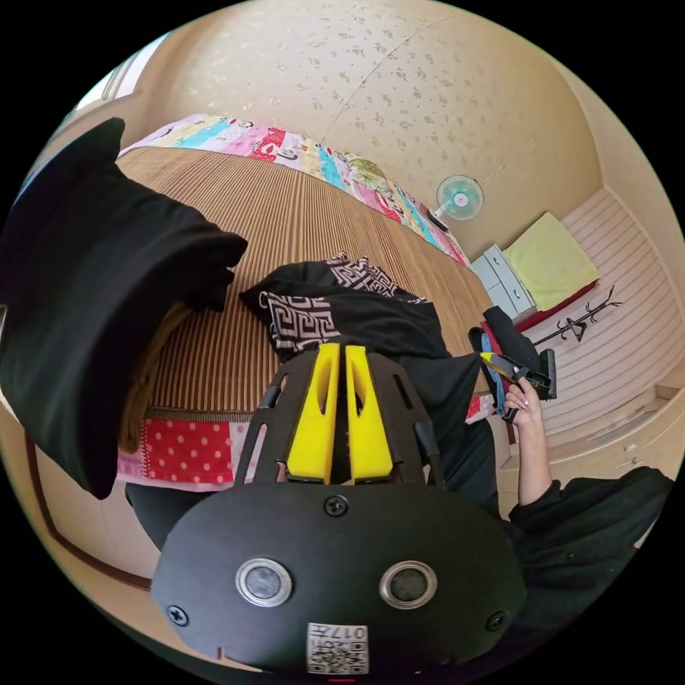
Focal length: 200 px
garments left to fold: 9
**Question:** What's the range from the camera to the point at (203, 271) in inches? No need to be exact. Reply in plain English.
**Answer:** The point at (203, 271) lies at roughly 8 in from the camera.

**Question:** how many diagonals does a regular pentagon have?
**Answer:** five

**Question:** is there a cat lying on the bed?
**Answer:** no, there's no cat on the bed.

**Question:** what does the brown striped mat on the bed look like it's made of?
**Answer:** bamboo or wood strips

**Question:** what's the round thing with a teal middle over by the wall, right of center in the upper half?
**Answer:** an electric fan

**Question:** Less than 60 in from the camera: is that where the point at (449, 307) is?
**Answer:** Yes.

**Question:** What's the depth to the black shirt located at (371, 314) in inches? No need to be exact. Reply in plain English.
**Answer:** The depth of the black shirt located at (371, 314) is 17 in.

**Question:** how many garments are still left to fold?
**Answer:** there are 9 garments left to fold.

